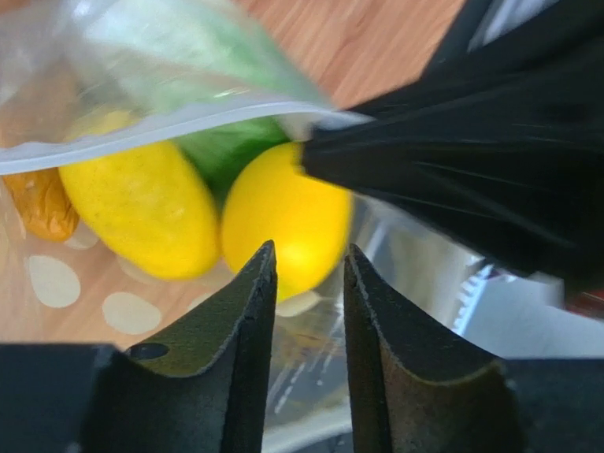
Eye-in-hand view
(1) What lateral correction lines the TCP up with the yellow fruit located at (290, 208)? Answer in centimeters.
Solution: left by 1.1
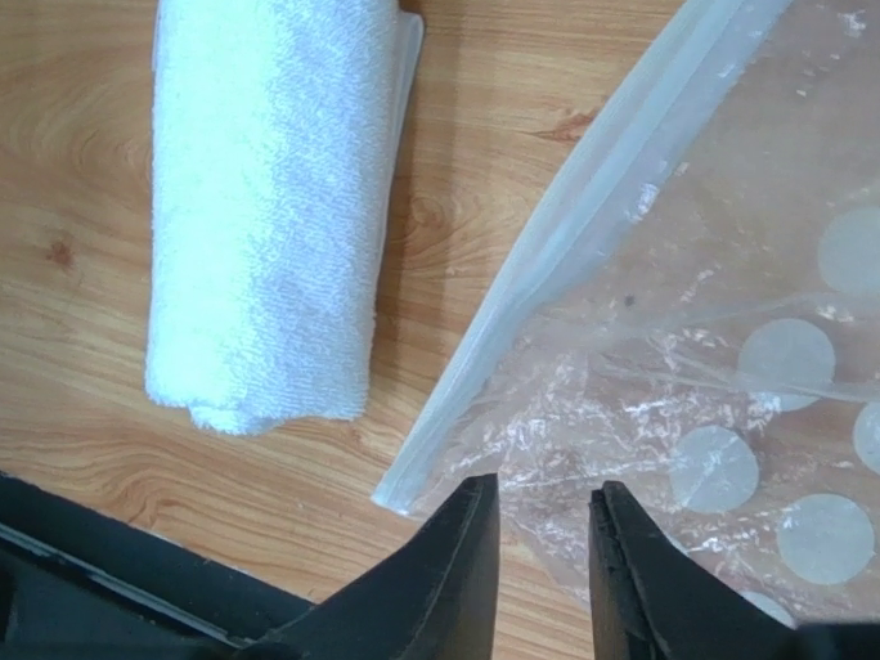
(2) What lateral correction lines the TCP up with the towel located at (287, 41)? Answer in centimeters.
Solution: left by 8.2
